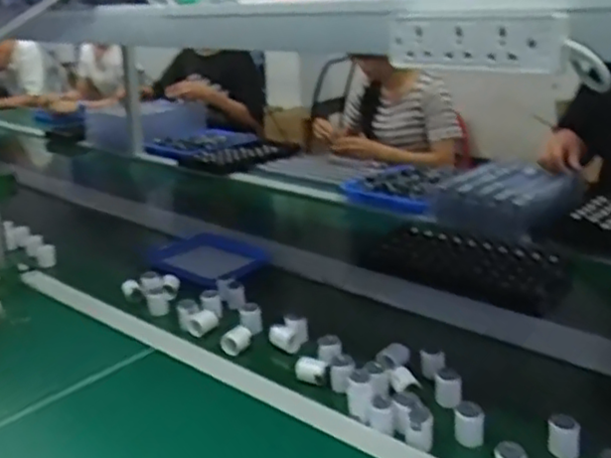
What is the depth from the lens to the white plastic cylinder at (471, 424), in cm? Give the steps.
Opposite edges: (468, 400), (468, 448)
Actual span across the view: about 5.6 cm
Apparent span = 448 - 400 = 48 px
Focal length: about 680 px
Depth = focal length * actual span / apparent span = 680 * 5.6 / 48 = 79.3 cm
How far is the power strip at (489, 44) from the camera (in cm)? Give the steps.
Opposite edges: (389, 44), (564, 44)
Actual span across the view: about 15.2 cm
Apparent span = 564 - 389 = 175 px
Depth = focal length * actual span / apparent span = 680 * 15.2 / 175 = 59.1 cm
